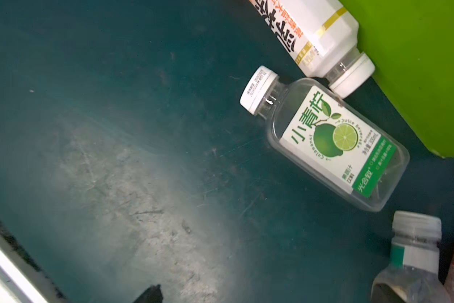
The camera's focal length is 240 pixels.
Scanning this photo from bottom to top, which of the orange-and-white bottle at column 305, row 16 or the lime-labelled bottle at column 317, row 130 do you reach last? the orange-and-white bottle
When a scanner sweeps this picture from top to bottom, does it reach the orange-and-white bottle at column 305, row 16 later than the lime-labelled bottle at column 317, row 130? no
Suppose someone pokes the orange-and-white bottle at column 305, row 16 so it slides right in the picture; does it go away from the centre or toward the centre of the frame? away from the centre
